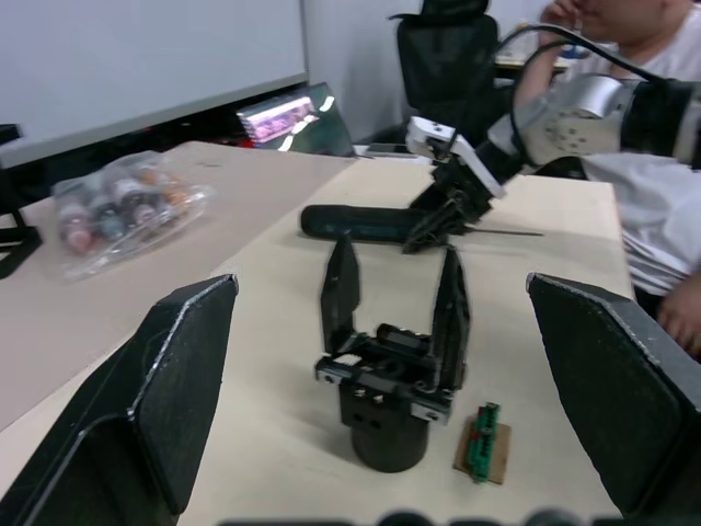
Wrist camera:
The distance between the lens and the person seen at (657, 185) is 31.6 inches.
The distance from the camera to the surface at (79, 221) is 19.6 inches.
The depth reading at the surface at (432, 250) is 18.3 inches.
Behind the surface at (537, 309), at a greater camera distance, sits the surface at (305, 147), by 35.2 inches.
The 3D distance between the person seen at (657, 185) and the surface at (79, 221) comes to 37.3 inches.
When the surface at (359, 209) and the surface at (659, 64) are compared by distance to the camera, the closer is the surface at (359, 209).
